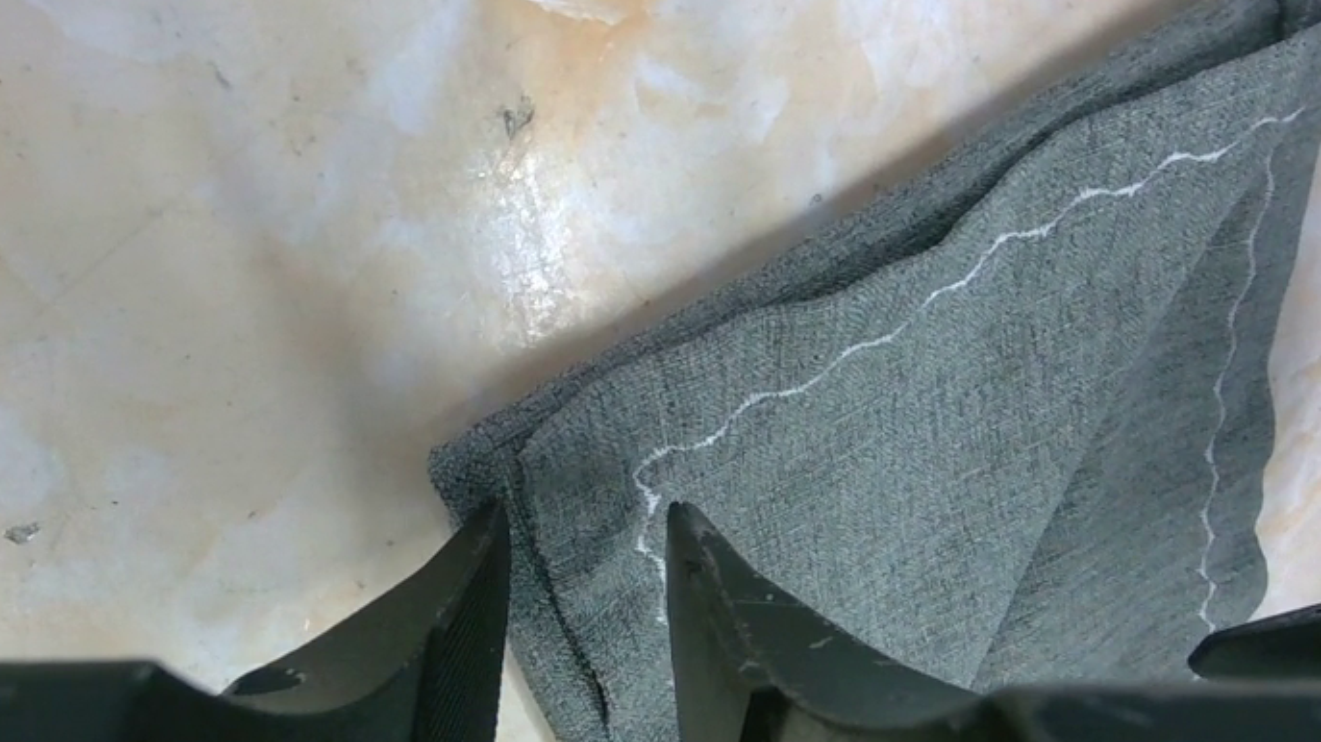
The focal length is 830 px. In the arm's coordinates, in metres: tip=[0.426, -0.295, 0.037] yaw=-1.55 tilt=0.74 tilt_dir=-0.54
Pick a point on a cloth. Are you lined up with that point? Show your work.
Cloth: at (950, 412)
Where the gripper would land, going straight down: (570, 510)
Offset right in the picture ≈ 0.098 m
Offset up in the picture ≈ 0.009 m
Picture right, in the arm's axes = (cos(yaw), sin(yaw)) = (cos(-1.55), sin(-1.55)) = (0.021, -1.000)
Picture up, in the arm's axes = (-sin(yaw), cos(yaw)) = (1.000, 0.021)
Move = offset right × picture right + offset up × picture up = 0.098 × (0.021, -1.000) + 0.009 × (1.000, 0.021) = (0.011, -0.098) m
Goal = tip + move = (0.426, -0.295) + (0.011, -0.098) = (0.437, -0.393) m
Length of the move = √(0.011² + (-0.098)²) = 0.099 m
Lined up (within 0.02 m)? 0.099 ≥ 0.02, so no
